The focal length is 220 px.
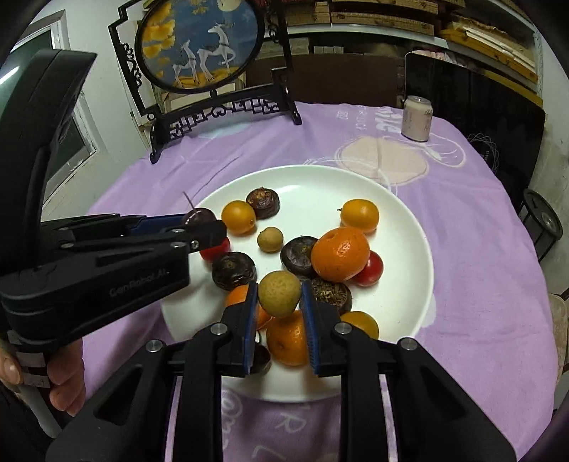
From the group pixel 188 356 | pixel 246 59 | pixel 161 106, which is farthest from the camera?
pixel 161 106

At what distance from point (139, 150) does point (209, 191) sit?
4.273 feet

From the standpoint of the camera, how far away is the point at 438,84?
1.759 meters

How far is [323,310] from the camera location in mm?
93

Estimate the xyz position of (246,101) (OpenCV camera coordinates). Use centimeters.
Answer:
(-8.8, -32.7, 47.4)

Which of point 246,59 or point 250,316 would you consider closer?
point 250,316

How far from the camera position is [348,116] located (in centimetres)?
46.8

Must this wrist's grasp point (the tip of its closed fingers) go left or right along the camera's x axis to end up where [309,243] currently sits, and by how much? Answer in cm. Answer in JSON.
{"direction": "right", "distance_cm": 2.4}

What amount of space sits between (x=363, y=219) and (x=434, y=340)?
134 mm

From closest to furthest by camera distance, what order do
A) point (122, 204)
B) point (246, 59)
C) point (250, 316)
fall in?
point (250, 316) < point (122, 204) < point (246, 59)

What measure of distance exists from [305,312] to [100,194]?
56.95 inches

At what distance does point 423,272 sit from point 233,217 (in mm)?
189

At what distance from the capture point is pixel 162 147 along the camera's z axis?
1.639 ft

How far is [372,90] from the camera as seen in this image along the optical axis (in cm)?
85.2

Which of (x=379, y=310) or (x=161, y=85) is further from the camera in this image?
(x=161, y=85)

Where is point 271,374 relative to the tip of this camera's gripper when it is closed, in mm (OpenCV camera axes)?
(-9, 68, 7)

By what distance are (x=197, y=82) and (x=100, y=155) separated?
40.62 inches

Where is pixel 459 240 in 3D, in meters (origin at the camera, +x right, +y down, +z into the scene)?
(0.207, 0.010, 0.192)

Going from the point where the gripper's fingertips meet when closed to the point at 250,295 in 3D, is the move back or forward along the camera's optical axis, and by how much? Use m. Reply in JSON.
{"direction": "back", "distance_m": 0.023}

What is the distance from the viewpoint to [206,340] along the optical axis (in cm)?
7.0

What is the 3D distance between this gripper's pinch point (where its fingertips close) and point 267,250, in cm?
8.9

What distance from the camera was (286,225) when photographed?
0.801 ft

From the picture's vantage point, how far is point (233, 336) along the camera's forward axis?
0.250 ft

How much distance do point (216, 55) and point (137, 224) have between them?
46.6 centimetres

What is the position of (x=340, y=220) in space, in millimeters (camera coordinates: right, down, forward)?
(65, -13, 236)

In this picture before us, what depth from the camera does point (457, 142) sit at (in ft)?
1.116

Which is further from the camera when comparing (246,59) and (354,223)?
(246,59)
